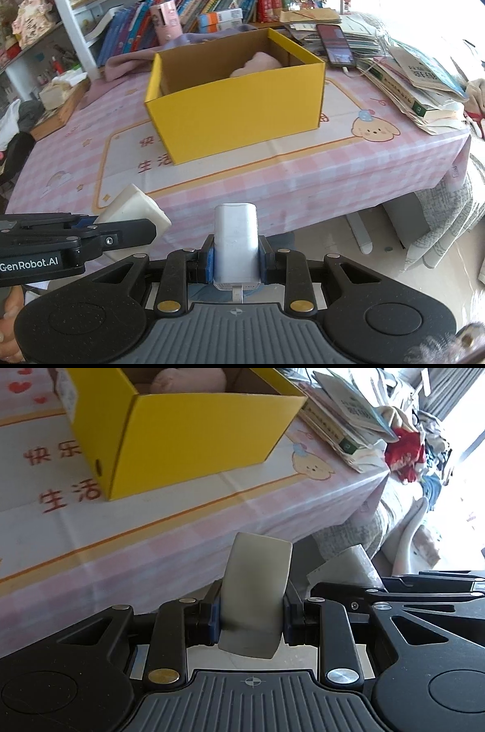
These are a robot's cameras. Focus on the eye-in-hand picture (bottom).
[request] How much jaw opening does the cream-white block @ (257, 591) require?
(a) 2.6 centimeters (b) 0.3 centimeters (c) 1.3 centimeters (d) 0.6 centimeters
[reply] a
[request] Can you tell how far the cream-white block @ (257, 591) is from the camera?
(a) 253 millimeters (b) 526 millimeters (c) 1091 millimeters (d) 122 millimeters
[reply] d
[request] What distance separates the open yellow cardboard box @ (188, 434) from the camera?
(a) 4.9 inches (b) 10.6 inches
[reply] b
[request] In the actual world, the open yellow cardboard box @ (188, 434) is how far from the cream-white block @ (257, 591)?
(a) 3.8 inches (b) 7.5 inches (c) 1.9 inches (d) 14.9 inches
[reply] b
